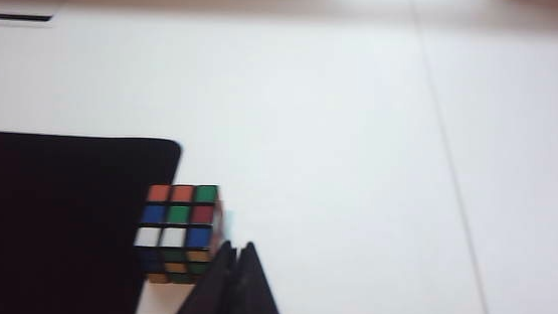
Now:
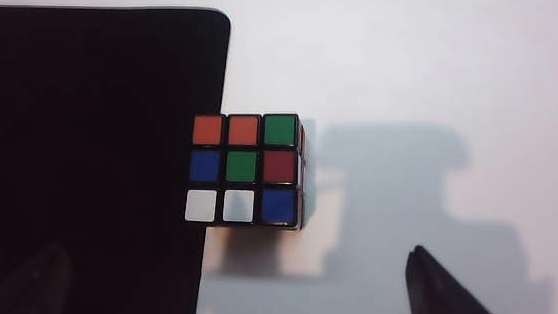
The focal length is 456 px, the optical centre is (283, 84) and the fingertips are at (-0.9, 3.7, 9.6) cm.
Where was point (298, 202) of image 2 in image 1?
[212, 236]
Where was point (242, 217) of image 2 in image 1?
[175, 244]
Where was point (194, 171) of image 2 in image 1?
[145, 217]
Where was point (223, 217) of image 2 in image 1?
[162, 244]
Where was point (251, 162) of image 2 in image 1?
[184, 212]
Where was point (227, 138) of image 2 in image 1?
[171, 198]
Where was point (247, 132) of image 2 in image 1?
[185, 194]
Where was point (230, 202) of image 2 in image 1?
[168, 235]
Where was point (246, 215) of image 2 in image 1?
[178, 243]
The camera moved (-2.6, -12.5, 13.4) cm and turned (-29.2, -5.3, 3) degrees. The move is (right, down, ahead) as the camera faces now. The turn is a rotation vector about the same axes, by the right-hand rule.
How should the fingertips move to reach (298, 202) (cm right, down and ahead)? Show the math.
Same point in image 1: (212, 236)
Lens distortion: small
Corrected for the turn = (212, 236) rotated by (29.2, 5.3, -3) degrees = (259, -1)
Disparity in y = -1 - 202 = -203 px
Pixels from centre = -1 - 84 = -85 px
Depth = (focal length × move down - pixels from centre × move ahead) / disparity = (456 × (-12.5) - (-85) × 13.4) / (-203) = (-5700 - (-1139)) / (-203) = -4561 / (-203) = 22.5 cm
Right of the camera = (x - centre x) × depth / focal length = (298 - 283) × 22.5 / 456 = 0.7 cm
Down from the camera = (y - centre y) × depth / focal length = (202 - 84) × 22.5 / 456 = 5.8 cm
Offset = (right, down, depth) - fingertips = (0.7, 5.8, 22.5) - (-0.9, 3.7, 9.6) = (1.6, 2.1, 12.9) cm
Between the fingers? no
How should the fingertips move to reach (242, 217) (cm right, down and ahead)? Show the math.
Same point in image 1: (175, 244)
Lens distortion: small
Corrected for the turn = (175, 244) rotated by (29.2, 5.3, -3) degrees = (225, 8)
Disparity in y = 8 - 217 = -209 px
Pixels from centre = 8 - 84 = -76 px
Depth = (focal length × move down - pixels from centre × move ahead) / disparity = (456 × (-12.5) - (-76) × 13.4) / (-209) = (-5700 - (-1018.4)) / (-209) = -4681.6 / (-209) = 22.4 cm
Right of the camera = (x - centre x) × depth / focal length = (242 - 283) × 22.4 / 456 = -2.0 cm
Down from the camera = (y - centre y) × depth / focal length = (217 - 84) × 22.4 / 456 = 6.5 cm
Offset = (right, down, depth) - fingertips = (-2.0, 6.5, 22.4) - (-0.9, 3.7, 9.6) = (-1.1, 2.8, 12.8) cm
Between the fingers? no
